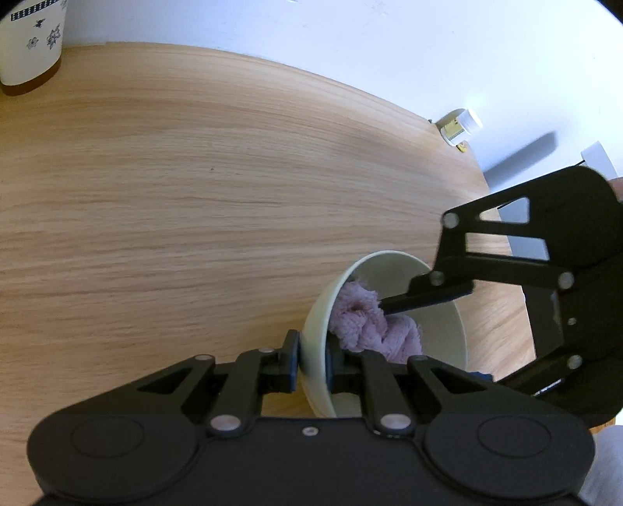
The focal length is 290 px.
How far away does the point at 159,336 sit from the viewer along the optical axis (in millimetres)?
178

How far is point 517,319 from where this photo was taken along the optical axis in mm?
436

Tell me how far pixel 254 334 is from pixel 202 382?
129 mm

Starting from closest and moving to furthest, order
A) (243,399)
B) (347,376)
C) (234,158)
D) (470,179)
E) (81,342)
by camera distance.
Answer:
(243,399), (347,376), (81,342), (234,158), (470,179)

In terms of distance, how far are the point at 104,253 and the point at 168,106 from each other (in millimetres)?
153

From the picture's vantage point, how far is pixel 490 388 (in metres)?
0.073

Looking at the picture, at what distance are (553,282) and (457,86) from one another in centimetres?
40.5

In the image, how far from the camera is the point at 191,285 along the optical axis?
198mm

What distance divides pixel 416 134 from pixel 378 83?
0.105 m

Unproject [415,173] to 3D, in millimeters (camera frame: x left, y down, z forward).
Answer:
(-139, -153, 383)

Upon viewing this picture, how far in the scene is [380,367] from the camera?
0.093 metres

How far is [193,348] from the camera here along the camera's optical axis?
18.8cm

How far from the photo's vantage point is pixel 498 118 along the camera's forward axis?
0.463 metres

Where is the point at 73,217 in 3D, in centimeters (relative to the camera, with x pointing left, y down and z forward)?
(17.4, -4.6, 15.9)

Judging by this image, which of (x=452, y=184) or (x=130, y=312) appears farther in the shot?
(x=452, y=184)

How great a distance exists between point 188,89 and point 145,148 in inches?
3.51

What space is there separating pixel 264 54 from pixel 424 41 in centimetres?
21.8

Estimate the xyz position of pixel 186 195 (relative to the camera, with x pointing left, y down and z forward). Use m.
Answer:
(0.101, -0.067, 0.211)

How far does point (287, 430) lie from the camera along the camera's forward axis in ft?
0.200

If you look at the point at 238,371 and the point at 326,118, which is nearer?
the point at 238,371

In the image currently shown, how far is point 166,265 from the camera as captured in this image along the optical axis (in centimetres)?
19.1

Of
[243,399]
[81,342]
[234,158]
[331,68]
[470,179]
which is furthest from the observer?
[470,179]
